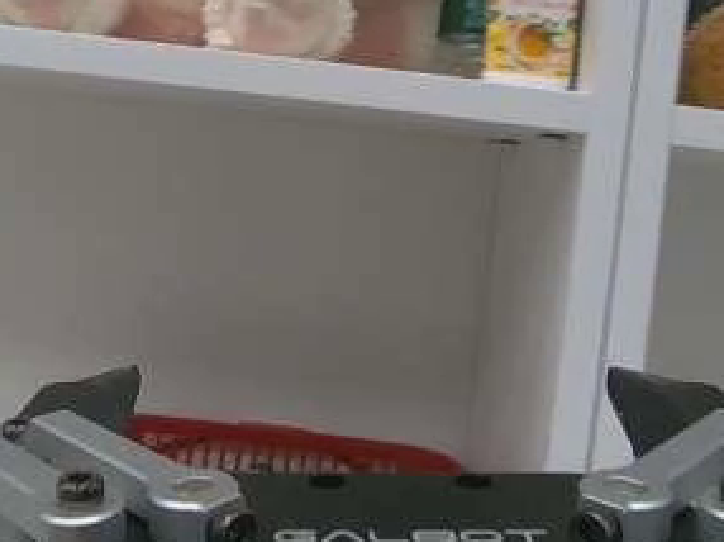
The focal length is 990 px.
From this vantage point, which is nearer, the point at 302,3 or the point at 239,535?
the point at 239,535

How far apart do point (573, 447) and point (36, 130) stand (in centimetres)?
42.2

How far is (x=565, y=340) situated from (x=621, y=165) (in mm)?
82

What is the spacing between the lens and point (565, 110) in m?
0.442

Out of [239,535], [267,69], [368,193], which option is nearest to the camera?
[239,535]

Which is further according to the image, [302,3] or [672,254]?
[672,254]

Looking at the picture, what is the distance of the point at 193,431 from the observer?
0.683 m

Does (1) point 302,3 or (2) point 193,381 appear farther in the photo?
(2) point 193,381

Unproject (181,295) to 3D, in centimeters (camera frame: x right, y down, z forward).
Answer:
(-12.5, 1.6, 68.8)

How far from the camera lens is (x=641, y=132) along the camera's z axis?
0.444m

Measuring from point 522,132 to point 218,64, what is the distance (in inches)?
6.54

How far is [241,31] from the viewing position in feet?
1.508

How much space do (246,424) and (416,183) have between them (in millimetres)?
201

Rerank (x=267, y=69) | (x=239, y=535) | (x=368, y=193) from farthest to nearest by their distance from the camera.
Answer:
(x=368, y=193) > (x=267, y=69) > (x=239, y=535)

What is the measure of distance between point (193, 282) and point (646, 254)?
1.115 feet

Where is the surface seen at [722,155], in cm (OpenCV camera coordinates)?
(16.7, -5.4, 46.2)

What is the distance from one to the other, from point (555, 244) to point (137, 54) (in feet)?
0.715

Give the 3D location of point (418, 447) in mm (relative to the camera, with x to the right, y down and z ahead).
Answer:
(39, 120, 703)

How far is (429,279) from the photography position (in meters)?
0.691

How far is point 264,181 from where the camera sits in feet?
2.234

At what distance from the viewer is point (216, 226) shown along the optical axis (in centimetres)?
68.3

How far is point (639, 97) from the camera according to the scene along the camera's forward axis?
443 mm

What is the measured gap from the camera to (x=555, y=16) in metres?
0.467
